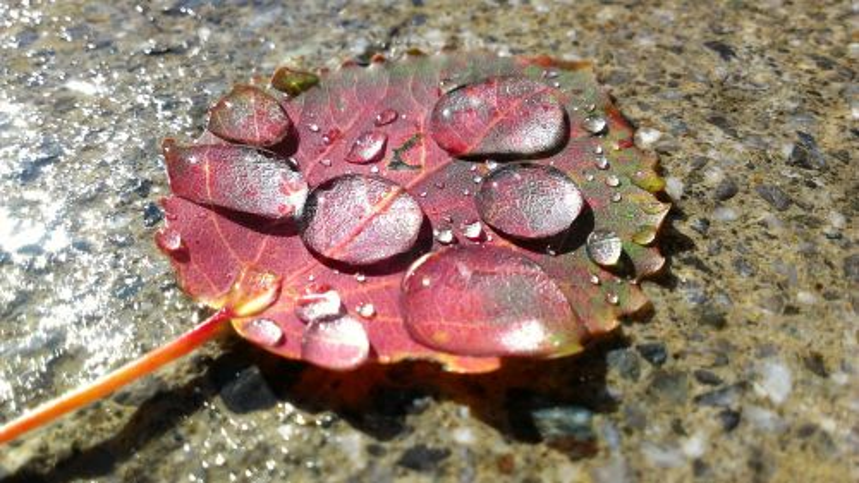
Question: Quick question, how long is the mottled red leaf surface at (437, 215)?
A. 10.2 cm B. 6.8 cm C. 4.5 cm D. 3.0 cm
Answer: C

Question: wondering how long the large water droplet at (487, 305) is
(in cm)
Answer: 1.5 cm.

